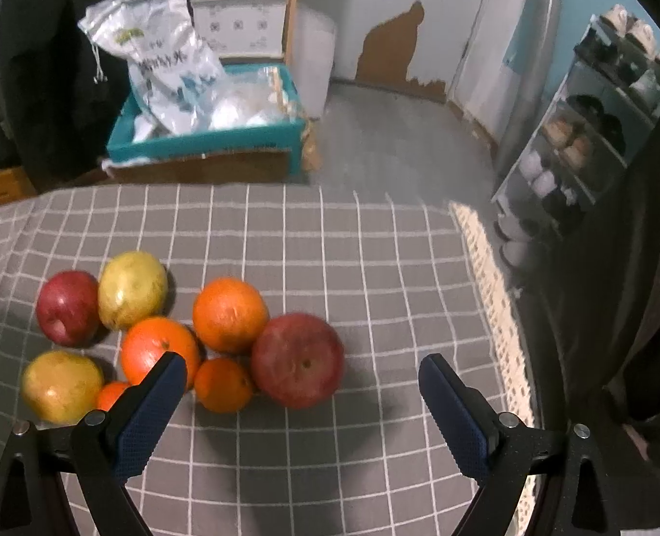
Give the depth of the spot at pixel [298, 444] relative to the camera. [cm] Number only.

21.2

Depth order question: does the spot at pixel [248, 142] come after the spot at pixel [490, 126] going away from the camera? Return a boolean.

False

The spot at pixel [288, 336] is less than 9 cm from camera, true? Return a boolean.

False

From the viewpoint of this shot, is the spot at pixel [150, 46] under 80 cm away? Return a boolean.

True

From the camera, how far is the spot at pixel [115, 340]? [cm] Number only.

22.4

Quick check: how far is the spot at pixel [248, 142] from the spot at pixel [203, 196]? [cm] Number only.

20.2

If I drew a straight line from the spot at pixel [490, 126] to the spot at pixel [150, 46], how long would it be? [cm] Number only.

157.0

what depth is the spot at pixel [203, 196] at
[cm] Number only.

30.0

